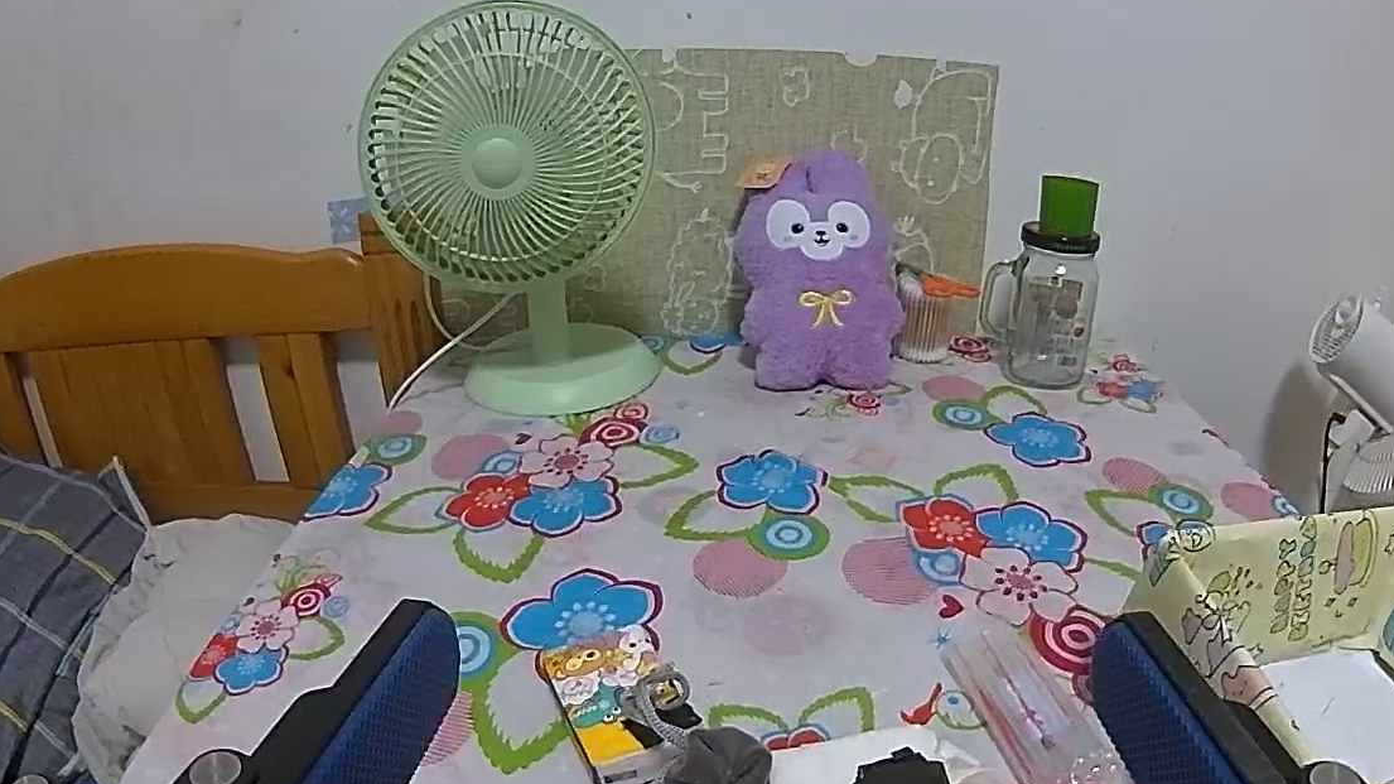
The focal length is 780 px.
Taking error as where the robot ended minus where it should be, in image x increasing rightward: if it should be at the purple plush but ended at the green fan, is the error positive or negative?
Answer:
negative
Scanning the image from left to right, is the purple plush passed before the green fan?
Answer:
no
